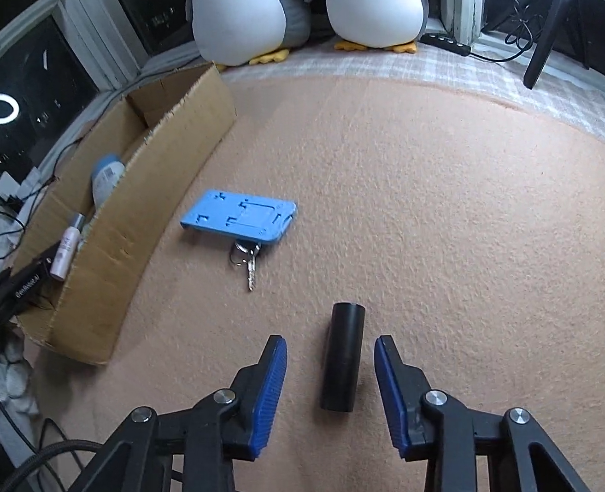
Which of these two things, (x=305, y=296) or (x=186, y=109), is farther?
(x=186, y=109)

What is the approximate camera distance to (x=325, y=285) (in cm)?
15.7

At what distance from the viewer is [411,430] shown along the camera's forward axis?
0.200ft

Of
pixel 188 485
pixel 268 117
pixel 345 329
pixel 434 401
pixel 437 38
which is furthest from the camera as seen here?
pixel 437 38

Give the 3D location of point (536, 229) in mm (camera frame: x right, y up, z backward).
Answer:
(150, 15, -139)

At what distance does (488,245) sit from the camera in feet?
0.470

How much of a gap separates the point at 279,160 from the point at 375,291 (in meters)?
0.128

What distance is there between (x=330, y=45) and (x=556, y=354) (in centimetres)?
42.1

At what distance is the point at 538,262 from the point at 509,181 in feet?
0.212

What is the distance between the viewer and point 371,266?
6.14 inches

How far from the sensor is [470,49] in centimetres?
25.8

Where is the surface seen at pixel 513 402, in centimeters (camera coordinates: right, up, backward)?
(10.6, -7.8, -9.8)

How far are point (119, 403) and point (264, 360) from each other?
0.485 ft

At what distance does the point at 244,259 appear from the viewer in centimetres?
17.7

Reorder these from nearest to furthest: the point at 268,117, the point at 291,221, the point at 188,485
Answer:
1. the point at 188,485
2. the point at 291,221
3. the point at 268,117

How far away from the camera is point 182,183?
0.214 metres

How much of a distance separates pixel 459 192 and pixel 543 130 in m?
0.138

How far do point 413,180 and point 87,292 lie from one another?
226 mm

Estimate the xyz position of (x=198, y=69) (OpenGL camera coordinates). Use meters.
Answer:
(-0.103, 0.170, -0.223)

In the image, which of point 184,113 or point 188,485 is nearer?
point 188,485

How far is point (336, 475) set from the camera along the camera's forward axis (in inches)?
4.16

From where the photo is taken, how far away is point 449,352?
0.400ft

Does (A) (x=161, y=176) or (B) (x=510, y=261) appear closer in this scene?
(B) (x=510, y=261)
